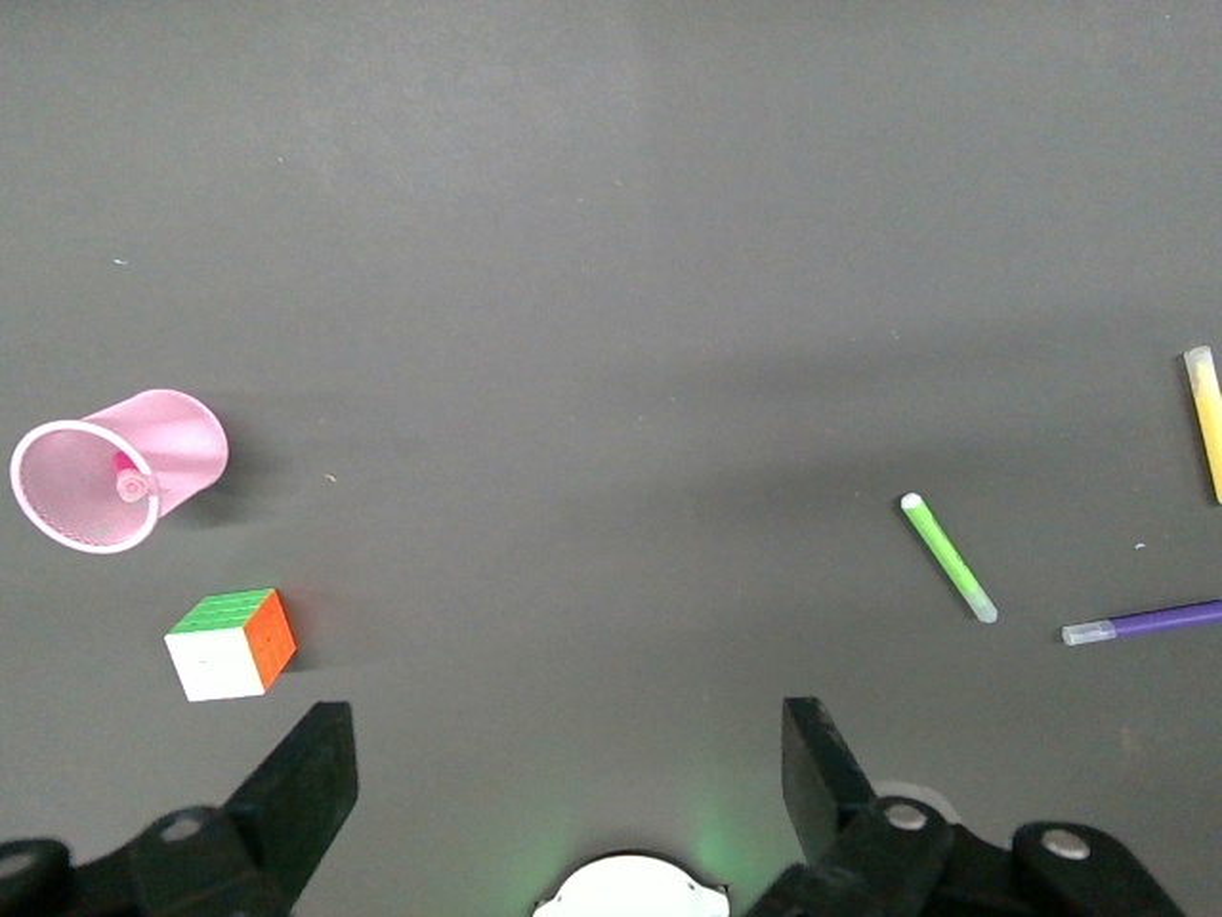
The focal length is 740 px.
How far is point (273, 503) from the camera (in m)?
0.571
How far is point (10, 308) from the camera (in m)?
0.521
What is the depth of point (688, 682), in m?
0.624
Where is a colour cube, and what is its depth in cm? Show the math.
Pixel: (231, 640)
Endpoints: (221, 594), (242, 699)
Apparent size = √((242 − 221)² + (699 − 594)²) = 107 px
Physical size ≈ 8.5 cm
Depth = focal length × physical size ÷ apparent size = 740 × 8.5 ÷ 107 = 58.8 cm
